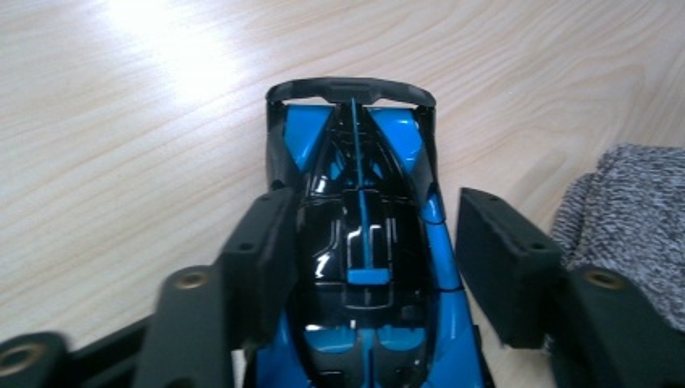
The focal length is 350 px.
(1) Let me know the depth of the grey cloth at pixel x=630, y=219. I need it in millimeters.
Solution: around 124 millimeters
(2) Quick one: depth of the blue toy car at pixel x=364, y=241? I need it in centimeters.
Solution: around 8.8 centimeters
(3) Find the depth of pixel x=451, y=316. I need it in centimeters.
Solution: around 8.7 centimeters
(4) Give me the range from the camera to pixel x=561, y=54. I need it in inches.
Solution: around 9.4 inches
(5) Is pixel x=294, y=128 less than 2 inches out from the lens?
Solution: no
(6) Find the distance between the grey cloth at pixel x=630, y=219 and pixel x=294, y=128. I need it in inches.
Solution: around 4.9 inches
